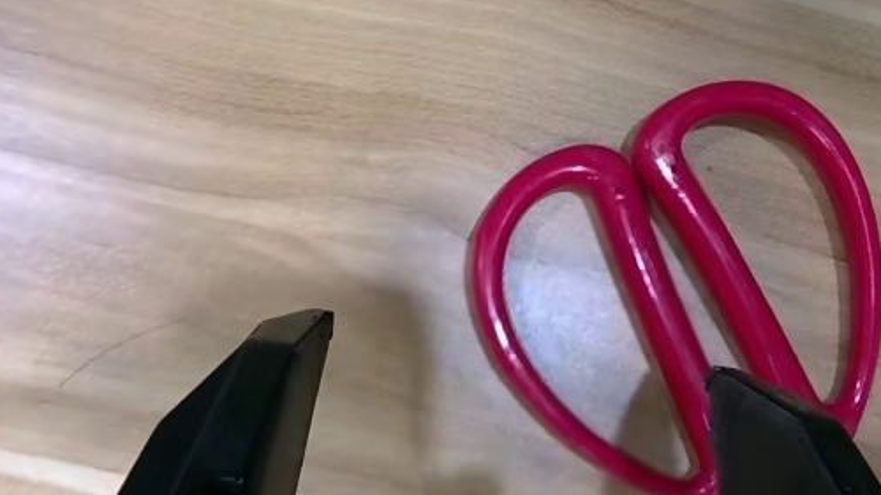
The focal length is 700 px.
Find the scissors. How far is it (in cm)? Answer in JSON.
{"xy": [596, 171], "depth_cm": 14.2}
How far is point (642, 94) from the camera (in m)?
0.149
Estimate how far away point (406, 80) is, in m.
0.148
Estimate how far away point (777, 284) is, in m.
0.150
